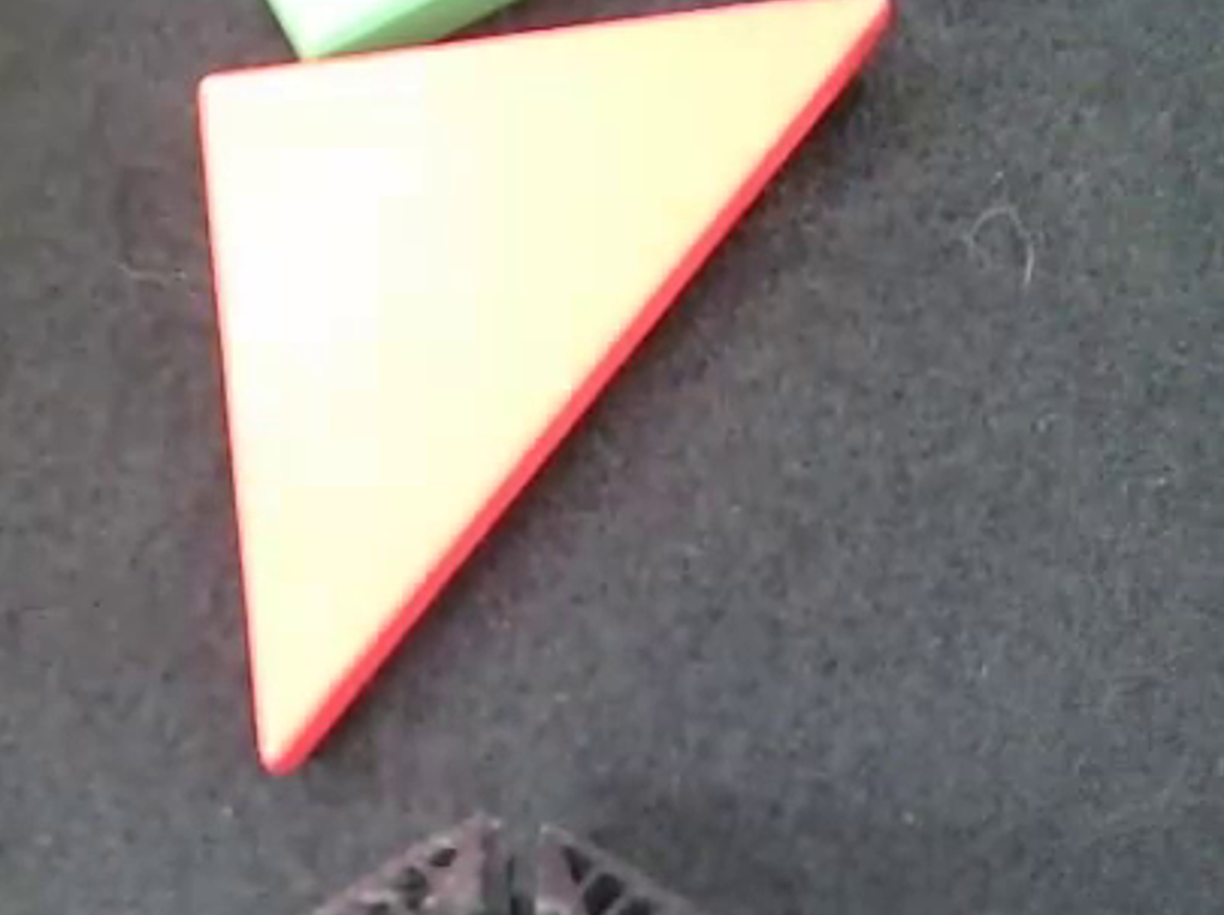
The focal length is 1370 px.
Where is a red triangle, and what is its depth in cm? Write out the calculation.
Position in the image: (424, 300)
Endpoints: (203, 80), (597, 396)
Size in the image = √((597 − 203)² + (396 − 80)²) = 505 px
Physical size ≈ 5.0 cm
Distance = focal length × physical size / size in the image = 1370 × 5.0 / 505 = 13.6 cm
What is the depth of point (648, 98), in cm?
13.3
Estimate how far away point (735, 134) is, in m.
0.133
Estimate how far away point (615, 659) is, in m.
0.139
